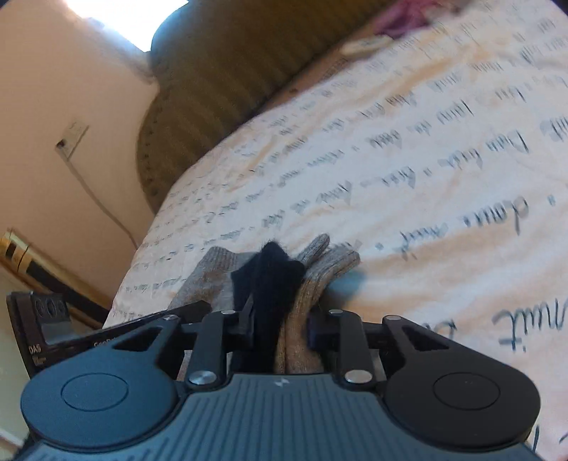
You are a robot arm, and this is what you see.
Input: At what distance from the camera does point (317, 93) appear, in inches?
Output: 17.7 in
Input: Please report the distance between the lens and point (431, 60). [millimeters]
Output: 252 mm
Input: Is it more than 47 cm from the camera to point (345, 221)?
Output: no
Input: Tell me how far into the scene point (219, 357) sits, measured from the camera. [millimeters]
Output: 67 mm
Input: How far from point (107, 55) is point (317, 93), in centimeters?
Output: 91.8 cm
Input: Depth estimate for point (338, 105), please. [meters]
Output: 0.358 m
